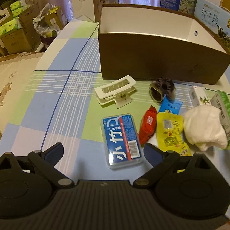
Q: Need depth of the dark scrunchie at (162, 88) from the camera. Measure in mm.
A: The depth is 254 millimetres.
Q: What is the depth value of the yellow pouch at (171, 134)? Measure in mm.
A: The camera is 208 millimetres from the yellow pouch at (171, 134).
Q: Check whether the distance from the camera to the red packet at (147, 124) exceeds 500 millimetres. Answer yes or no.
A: No.
